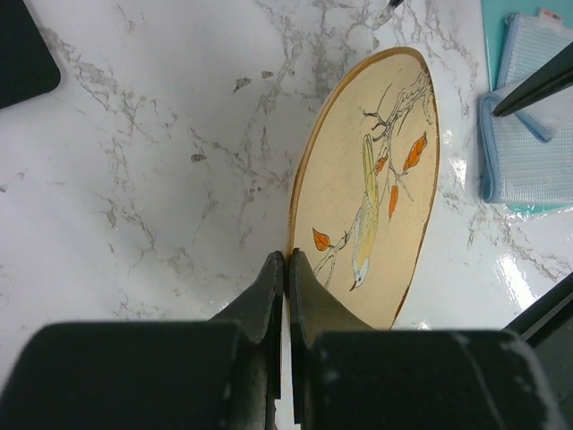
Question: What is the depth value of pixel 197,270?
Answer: 25.9 centimetres

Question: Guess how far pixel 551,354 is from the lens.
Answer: 34.4 centimetres

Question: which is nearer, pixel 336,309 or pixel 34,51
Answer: pixel 336,309

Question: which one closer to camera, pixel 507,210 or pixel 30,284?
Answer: pixel 30,284

